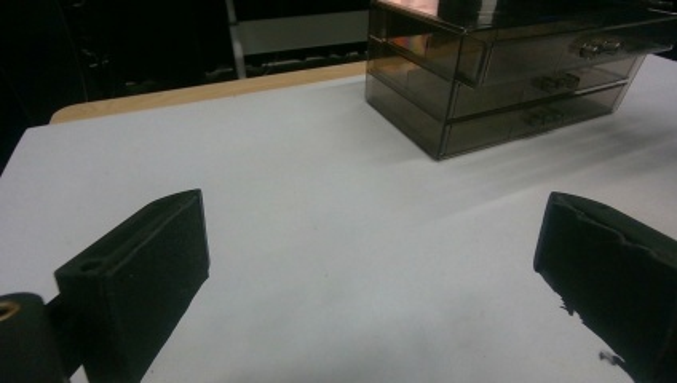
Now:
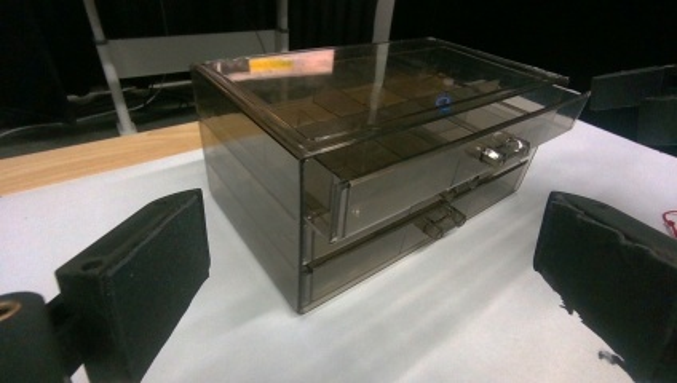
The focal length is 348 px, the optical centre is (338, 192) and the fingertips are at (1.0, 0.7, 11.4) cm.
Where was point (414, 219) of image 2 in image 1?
[522, 110]
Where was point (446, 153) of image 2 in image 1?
[554, 40]
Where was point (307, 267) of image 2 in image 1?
[449, 121]
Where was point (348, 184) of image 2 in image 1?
[491, 44]
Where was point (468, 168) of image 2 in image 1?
[570, 59]
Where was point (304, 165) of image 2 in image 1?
[463, 39]
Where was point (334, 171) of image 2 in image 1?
[481, 40]
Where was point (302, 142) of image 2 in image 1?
[462, 26]
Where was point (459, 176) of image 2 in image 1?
[561, 63]
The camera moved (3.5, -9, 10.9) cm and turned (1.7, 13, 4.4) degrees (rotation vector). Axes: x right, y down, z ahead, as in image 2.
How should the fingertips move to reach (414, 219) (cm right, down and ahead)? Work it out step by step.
Match in image 1: (522, 110)
Lens distortion: small
Without the rotation = (522, 110) rotated by (-1.7, -13, -4.4) degrees = (424, 117)
Parallax in y = 117 − 219 = -102 px
Pixels from centre = 117 − 192 = -75 px
Depth = (focal length × move down − pixels from centre × move ahead) / parallax = (348 × (-9) − (-75) × 10.9) / (-102) = (-3132 − (-817.5)) / (-102) = -2314.5 / (-102) = 22.7 cm
Right of the camera = (x − centre x) × depth / focal length = (414 − 338) × 22.7 / 348 = 5.0 cm
Down from the camera = (y − centre y) × depth / focal length = (219 − 192) × 22.7 / 348 = 1.8 cm
From the fingertips = (right, down, depth) − fingertips = (5.0, 1.8, 22.7) − (1.0, 0.7, 11.4) = (4.0, 1.1, 11.3) cm
Is that point where the fingertips would close? no
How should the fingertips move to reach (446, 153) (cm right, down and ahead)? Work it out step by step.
Match in image 1: (554, 40)
Lens distortion: small
Without the rotation = (554, 40) rotated by (-1.7, -13, -4.4) degrees = (445, 55)
Parallax in y = 55 − 153 = -98 px
Pixels from centre = 55 − 192 = -137 px
Depth = (focal length × move down − pixels from centre × move ahead) / parallax = (348 × (-9) − (-137) × 10.9) / (-98) = (-3132 − (-1493.3)) / (-98) = -1638.7 / (-98) = 16.7 cm
Right of the camera = (x − centre x) × depth / focal length = (446 − 338) × 16.7 / 348 = 5.2 cm
Down from the camera = (y − centre y) × depth / focal length = (153 − 192) × 16.7 / 348 = -1.9 cm
From the fingertips = (right, down, depth) − fingertips = (5.2, -1.9, 16.7) − (1.0, 0.7, 11.4) = (4.2, -2.6, 5.3) cm
Is that point where the fingertips would close? no
